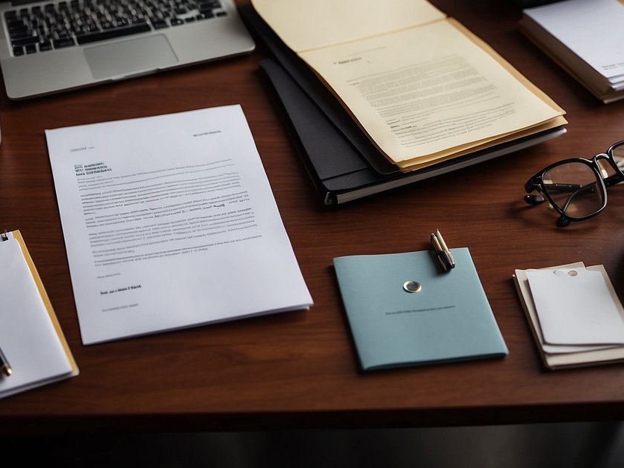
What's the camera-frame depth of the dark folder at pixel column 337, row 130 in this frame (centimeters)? 123.2
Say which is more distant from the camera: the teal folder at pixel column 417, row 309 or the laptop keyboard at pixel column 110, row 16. laptop keyboard
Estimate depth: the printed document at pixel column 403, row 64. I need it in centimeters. 130.9
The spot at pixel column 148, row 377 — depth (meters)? 1.035
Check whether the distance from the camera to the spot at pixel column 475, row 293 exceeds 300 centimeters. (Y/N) N.
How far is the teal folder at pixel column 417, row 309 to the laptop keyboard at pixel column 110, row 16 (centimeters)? 56.1
